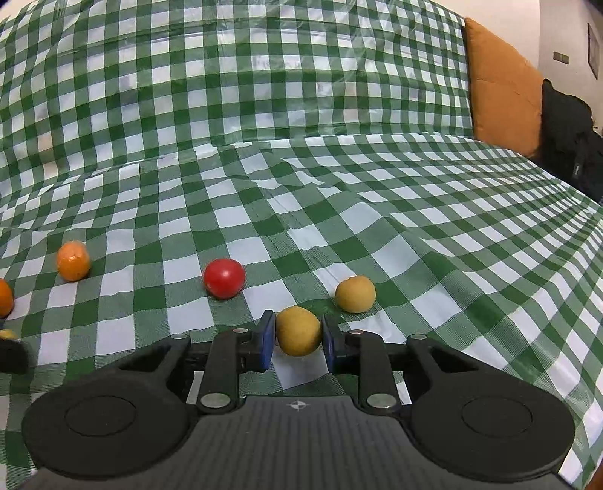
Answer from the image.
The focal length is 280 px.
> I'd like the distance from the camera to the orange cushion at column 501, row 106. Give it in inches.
22.5
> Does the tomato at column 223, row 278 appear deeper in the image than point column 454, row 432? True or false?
True.
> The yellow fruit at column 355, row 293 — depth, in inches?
7.3
